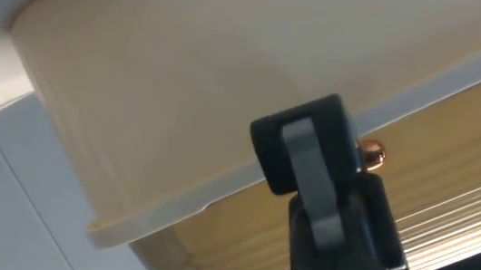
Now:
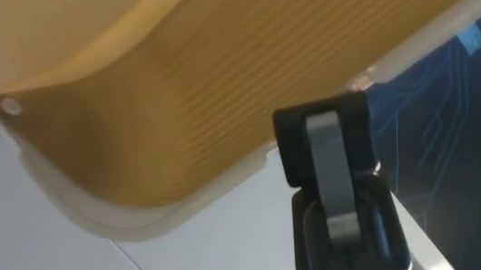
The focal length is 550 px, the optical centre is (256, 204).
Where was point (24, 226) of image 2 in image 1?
[6, 265]
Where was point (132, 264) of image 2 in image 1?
out of view
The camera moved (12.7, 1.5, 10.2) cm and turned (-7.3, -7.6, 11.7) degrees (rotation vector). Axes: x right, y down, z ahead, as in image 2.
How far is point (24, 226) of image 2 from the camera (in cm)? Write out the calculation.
Same point in image 1: (6, 265)
Lens distortion: small
Corrected for the turn = (6, 265) rotated by (7.3, 7.6, -11.7) degrees = (101, 233)
Shift in x = 101 - 24 = 77 px
Pixels from centre = 101 - 256 = -155 px
Depth = (focal length · move right - pixels from centre · move ahead) / shift = (550 · 12.7 - (-155) · 10.2) / 77 = (6985 - (-1581)) / 77 = 8566 / 77 = 111.2 cm
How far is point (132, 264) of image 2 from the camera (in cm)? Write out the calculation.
Same point in image 1: out of view, so can't triangulate
Estimated depth ≈ 116.7 cm
